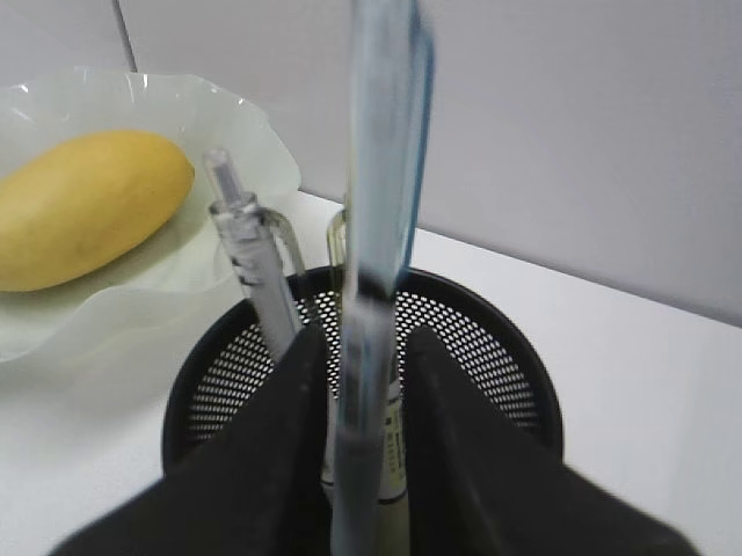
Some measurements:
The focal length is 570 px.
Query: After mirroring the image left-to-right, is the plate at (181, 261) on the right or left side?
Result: Right.
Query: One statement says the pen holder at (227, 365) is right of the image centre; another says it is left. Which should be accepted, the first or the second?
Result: The second.
